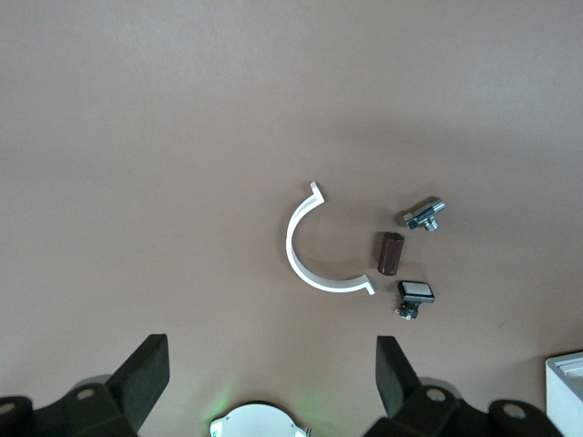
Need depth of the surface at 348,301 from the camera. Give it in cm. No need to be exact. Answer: Roughly 58 centimeters
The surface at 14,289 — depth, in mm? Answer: Roughly 581 millimeters
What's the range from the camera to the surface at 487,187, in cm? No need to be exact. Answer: Roughly 51 centimeters
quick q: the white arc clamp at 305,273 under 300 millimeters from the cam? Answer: No
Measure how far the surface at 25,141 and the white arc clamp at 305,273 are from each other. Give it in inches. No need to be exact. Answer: Roughly 17 inches
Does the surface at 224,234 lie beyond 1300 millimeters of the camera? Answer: No
